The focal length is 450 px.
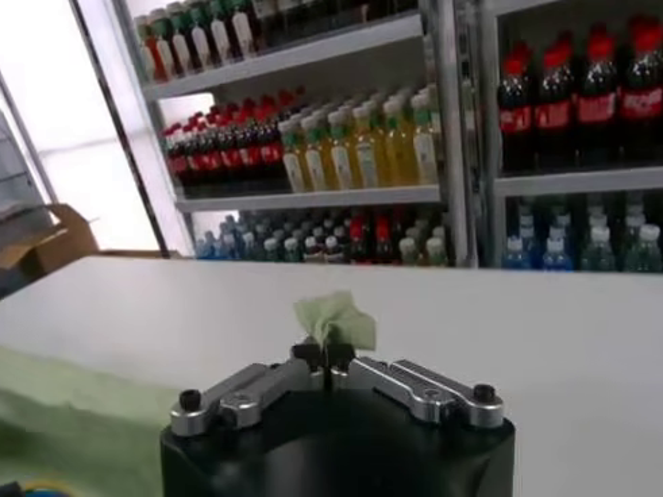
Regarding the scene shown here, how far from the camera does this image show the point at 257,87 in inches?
59.54

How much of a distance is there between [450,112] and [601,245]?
42.0 cm

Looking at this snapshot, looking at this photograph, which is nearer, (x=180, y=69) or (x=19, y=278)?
(x=180, y=69)

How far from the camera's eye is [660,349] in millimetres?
353

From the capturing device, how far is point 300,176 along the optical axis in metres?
1.207

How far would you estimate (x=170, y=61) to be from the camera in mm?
1285

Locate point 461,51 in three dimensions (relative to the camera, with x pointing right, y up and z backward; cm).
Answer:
(24.3, 36.9, -85.3)

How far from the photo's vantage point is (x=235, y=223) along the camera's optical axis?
5.352 feet

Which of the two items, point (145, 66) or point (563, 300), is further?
point (145, 66)

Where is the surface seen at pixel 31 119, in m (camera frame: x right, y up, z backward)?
(-1.869, 0.804, -2.672)

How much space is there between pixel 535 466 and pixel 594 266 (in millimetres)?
813

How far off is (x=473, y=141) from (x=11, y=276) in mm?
2601

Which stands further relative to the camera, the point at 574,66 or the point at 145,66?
the point at 145,66

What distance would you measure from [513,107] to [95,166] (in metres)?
2.473

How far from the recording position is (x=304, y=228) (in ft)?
4.652

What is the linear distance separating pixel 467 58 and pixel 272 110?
55.4 cm

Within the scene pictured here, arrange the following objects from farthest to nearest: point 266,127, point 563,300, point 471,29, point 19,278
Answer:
point 19,278, point 266,127, point 471,29, point 563,300

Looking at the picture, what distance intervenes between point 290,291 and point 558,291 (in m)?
0.299

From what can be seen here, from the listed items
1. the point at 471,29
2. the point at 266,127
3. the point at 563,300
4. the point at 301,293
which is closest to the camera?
the point at 563,300

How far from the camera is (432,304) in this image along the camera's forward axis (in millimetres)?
470

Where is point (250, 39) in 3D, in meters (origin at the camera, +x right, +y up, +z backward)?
(-0.210, 0.538, -1.143)

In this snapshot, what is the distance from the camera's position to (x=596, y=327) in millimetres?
390

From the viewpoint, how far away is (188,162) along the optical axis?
1.368 m
